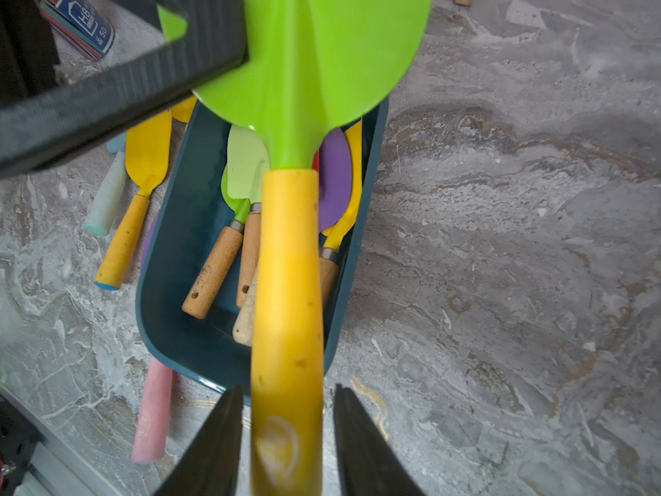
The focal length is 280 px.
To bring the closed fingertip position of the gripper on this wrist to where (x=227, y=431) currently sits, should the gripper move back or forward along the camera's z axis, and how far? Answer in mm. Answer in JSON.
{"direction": "back", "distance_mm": 24}

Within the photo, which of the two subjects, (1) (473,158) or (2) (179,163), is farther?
(1) (473,158)

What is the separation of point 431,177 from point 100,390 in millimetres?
387

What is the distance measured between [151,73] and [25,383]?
0.444m

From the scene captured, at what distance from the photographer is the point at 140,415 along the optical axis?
0.221m

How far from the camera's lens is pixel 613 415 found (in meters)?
0.198

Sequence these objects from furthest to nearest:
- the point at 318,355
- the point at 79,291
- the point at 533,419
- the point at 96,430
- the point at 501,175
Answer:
1. the point at 79,291
2. the point at 96,430
3. the point at 501,175
4. the point at 533,419
5. the point at 318,355

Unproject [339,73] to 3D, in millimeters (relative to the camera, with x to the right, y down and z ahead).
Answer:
(2, -49, 85)

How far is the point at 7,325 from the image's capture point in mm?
313

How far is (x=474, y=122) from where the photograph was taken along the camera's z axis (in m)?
0.250

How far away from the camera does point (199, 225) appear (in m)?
0.248

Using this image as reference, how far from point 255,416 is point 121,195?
0.359m

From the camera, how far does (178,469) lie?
57 mm

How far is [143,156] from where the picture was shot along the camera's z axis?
300mm

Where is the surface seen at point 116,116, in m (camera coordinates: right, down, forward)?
(-0.055, -0.031, 0.063)

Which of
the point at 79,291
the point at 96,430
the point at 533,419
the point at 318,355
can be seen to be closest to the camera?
the point at 318,355

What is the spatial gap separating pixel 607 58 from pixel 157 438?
45.2cm

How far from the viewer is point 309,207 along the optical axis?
0.083 metres

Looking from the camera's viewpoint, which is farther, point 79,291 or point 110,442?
point 79,291

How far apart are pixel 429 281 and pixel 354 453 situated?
17.8 centimetres

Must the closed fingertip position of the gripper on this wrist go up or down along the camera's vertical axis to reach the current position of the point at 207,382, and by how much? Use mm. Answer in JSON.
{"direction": "down", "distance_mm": 35}

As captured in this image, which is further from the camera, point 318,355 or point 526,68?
point 526,68

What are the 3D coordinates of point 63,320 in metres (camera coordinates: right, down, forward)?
(-0.327, 0.084, 0.296)

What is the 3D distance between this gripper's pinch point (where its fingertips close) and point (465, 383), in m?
0.165

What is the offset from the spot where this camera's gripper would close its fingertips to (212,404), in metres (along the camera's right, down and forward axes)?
(-0.096, 0.085, 0.149)

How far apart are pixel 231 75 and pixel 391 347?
0.677 feet

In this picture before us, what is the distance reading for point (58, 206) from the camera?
338 mm
